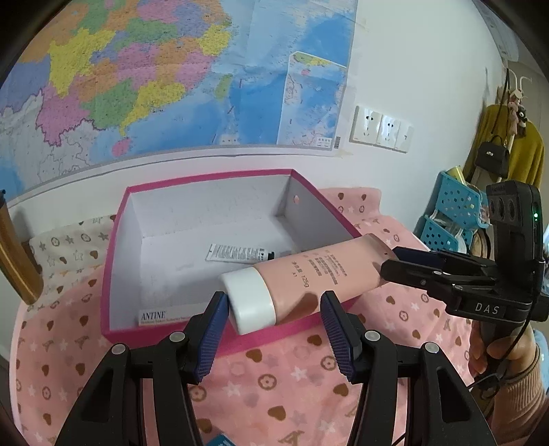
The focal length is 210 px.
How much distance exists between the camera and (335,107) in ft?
1.138

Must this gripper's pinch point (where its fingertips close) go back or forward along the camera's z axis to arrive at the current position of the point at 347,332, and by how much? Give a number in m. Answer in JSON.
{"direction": "back", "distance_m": 0.053}

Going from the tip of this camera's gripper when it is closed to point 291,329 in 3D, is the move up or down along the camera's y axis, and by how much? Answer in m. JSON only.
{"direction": "down", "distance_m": 0.068}

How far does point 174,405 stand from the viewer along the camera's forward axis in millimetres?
41

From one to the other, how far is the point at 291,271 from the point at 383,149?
1.625ft

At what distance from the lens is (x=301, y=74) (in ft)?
0.922

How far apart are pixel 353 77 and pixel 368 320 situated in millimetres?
449

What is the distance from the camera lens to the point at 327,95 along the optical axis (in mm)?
325

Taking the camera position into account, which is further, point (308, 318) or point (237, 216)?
point (237, 216)

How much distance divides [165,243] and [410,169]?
704 mm

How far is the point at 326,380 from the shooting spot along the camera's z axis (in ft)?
0.662

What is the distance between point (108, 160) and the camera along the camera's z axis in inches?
9.62

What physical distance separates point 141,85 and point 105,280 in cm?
27.3

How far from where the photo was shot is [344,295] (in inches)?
5.76

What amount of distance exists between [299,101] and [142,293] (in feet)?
1.325

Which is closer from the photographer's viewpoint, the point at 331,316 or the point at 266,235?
the point at 331,316

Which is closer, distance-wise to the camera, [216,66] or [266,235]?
[216,66]

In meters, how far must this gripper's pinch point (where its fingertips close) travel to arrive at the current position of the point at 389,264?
0.094

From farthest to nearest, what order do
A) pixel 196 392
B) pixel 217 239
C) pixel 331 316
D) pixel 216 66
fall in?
pixel 217 239 > pixel 216 66 > pixel 196 392 > pixel 331 316

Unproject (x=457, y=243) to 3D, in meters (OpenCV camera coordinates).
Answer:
(0.749, 0.011, 0.630)

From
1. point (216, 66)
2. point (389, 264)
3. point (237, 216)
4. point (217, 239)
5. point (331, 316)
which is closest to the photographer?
point (331, 316)

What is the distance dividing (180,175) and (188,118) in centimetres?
9.9

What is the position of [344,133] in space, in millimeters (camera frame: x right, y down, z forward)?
(149, -231, 396)

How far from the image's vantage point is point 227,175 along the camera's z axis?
0.324m

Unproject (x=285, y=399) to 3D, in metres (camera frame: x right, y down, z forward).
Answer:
(0.011, 0.171, 0.182)

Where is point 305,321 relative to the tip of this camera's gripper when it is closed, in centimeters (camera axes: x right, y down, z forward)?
(3.5, 5.7, 9.7)

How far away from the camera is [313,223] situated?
13.48 inches
